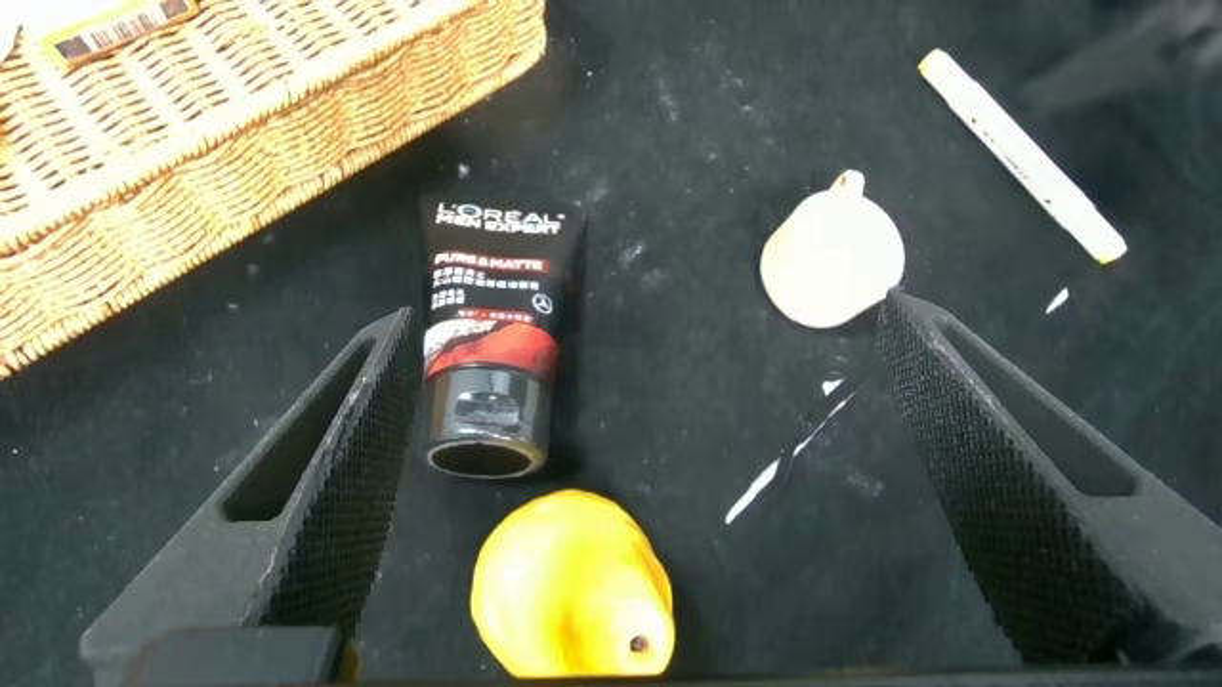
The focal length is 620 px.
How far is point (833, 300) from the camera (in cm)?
28.0
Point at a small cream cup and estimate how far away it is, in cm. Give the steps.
Pixel: (829, 256)
Edge pixels: (769, 298), (890, 217)
Size in the image = √((890 - 769)² + (298 - 217)²) = 146 px
Real size ≈ 6.4 cm
Distance = focal length × real size / size in the image = 620 × 6.4 / 146 = 27.2 cm
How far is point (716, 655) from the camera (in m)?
0.249
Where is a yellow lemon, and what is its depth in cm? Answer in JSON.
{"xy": [569, 584], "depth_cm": 18.7}
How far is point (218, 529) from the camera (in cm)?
7.0
